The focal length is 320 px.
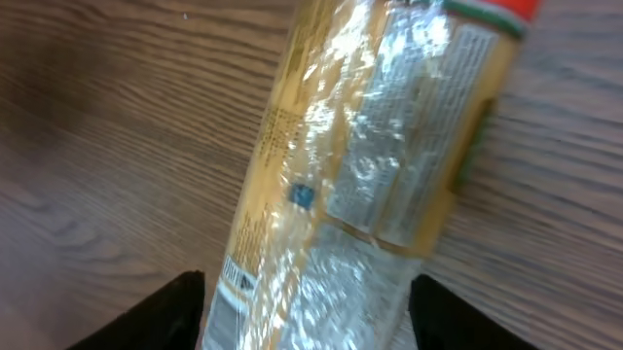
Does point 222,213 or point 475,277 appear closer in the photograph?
point 475,277

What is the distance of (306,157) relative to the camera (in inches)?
4.54

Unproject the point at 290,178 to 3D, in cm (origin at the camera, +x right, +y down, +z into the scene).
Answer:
(-0.7, 0.2, 11.9)

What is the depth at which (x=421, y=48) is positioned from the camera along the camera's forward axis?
0.097 meters

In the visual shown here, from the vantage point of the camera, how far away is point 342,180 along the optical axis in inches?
4.39

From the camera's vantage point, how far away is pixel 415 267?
0.113 m

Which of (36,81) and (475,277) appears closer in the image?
(475,277)

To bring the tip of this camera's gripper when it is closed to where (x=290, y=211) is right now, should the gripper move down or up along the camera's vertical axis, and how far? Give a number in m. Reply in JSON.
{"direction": "up", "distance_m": 0.020}

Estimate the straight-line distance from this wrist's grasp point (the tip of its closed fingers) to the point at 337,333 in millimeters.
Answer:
38

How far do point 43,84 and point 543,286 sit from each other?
33.3 cm

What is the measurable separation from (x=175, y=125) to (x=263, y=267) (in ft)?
0.347

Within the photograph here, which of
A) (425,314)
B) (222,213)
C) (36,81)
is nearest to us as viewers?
(425,314)

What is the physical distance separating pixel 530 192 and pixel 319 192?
79mm

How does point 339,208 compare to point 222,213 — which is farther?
point 222,213

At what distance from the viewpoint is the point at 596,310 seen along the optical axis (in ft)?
0.366

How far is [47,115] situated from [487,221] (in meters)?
0.300

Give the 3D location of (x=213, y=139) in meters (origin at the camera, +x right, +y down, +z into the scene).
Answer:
(-0.053, -0.019, 0.175)

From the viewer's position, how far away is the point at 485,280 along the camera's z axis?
0.125 metres

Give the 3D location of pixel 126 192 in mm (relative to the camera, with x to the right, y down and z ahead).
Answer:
(-121, 12, 209)

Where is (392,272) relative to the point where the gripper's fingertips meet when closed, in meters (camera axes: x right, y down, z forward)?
(0.030, 0.000, 0.018)

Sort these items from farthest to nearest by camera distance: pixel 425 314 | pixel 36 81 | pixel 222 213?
pixel 36 81, pixel 222 213, pixel 425 314

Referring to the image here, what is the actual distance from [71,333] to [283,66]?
278mm

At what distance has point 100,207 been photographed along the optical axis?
0.221 meters

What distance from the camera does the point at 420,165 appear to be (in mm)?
103

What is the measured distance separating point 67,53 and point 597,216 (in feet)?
1.023

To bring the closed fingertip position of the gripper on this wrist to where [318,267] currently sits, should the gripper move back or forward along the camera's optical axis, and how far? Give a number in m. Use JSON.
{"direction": "forward", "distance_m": 0.024}

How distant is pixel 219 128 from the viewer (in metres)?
0.173
